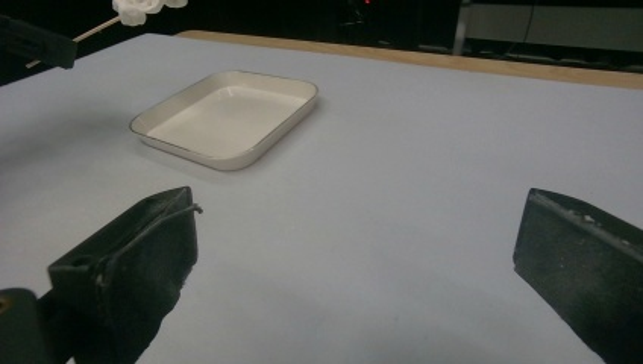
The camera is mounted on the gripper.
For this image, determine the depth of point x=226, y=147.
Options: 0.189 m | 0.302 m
0.302 m
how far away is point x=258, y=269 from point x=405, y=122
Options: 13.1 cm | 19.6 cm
19.6 cm
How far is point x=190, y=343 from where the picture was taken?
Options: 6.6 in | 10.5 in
6.6 in
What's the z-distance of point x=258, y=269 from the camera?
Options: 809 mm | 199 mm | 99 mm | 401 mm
199 mm
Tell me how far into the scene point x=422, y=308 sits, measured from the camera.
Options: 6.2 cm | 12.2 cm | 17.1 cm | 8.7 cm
17.1 cm
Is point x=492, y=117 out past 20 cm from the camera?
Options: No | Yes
Yes
